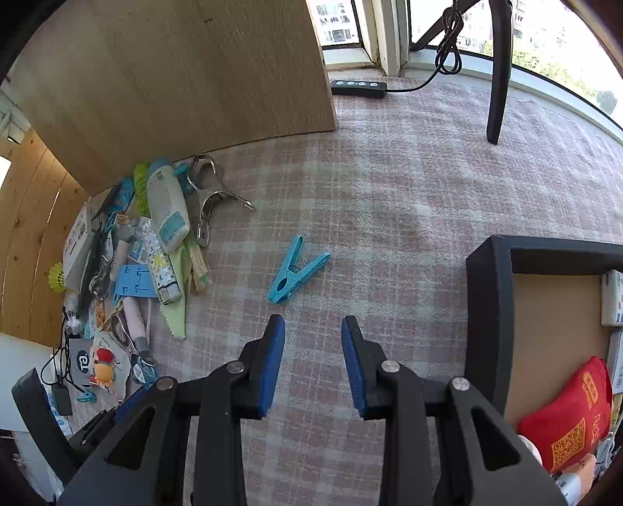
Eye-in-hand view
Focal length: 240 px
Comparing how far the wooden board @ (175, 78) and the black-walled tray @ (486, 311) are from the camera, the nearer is the black-walled tray.
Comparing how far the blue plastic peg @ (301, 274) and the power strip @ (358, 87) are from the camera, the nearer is the blue plastic peg.
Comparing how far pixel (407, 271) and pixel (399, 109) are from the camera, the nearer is pixel (407, 271).
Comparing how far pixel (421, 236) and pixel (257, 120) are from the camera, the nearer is pixel (421, 236).
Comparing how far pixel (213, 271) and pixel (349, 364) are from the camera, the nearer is pixel (349, 364).
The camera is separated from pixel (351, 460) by 13.5 cm.
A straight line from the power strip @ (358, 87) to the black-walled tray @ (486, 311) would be 25.5 cm long.
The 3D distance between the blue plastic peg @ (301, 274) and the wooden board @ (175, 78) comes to 23.7 cm.
